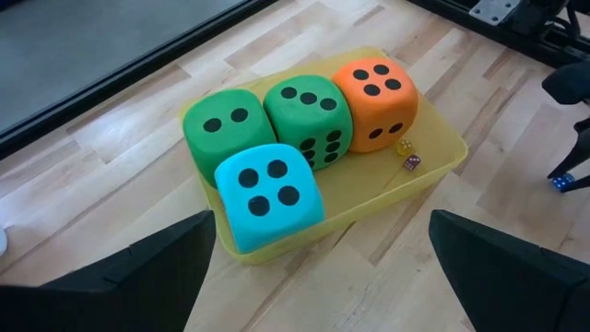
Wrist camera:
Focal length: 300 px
Which object has less sideways clearance from the picture's right border, the teal die seen at (267,193) or the orange die seen at (377,89)?
the orange die
If the image were displayed upside down on a monitor, which of the orange die seen at (377,89) or the teal die seen at (267,193) would a viewer see further up the screen?
the teal die
To push the teal die seen at (267,193) toward the orange die seen at (377,89), which side of the teal die seen at (267,193) does my hand go on, right or left, from the camera's view?
left
